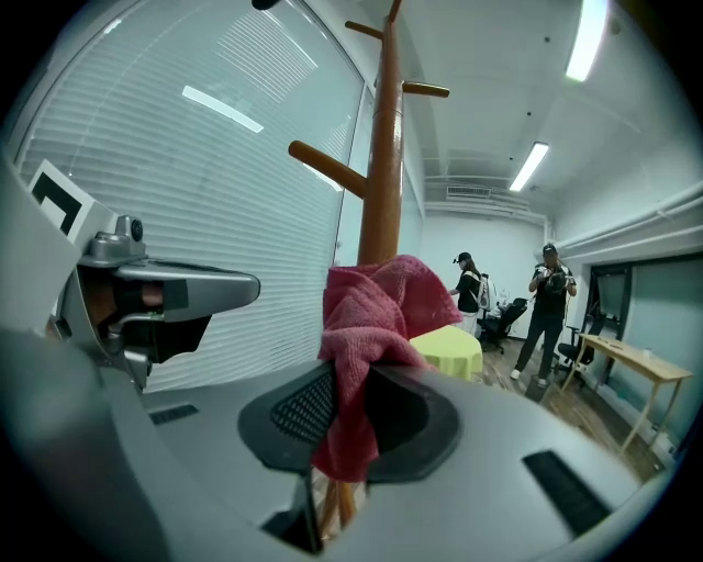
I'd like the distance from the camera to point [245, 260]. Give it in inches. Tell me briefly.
Point [245, 260] has a depth from the camera of 17.1 in.
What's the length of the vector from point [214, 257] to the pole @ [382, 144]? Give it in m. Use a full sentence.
As the crow flies, point [214, 257] to the pole @ [382, 144] is 0.449 m.
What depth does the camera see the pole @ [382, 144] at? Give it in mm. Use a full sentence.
From where the picture was taken, the pole @ [382, 144] is about 128 mm away.
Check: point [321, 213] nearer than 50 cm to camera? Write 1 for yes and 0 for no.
0
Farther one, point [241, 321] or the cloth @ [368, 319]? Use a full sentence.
Ranking point [241, 321] and the cloth @ [368, 319] by depth, the farther comes out as point [241, 321].
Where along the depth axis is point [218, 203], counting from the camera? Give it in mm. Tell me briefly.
The range from the camera to point [218, 203] is 339 mm.
